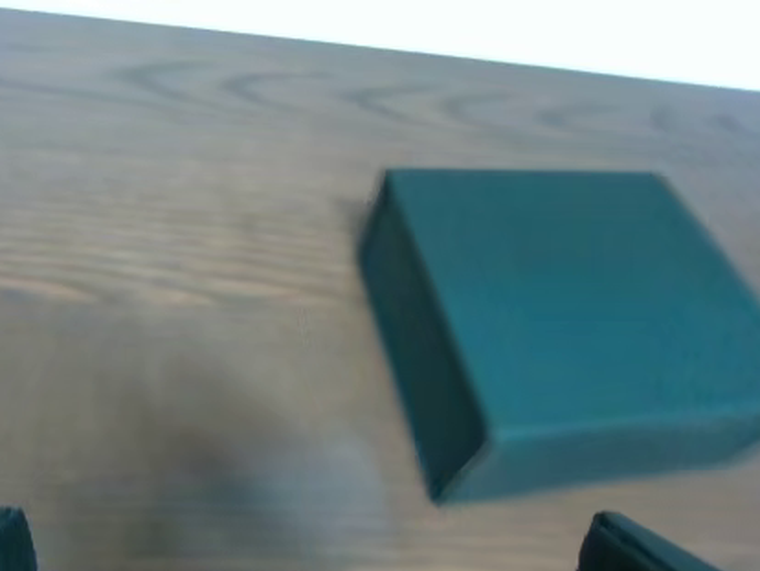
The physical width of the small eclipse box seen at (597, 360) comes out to 212 mm.
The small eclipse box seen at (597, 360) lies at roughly 290 mm from the camera.
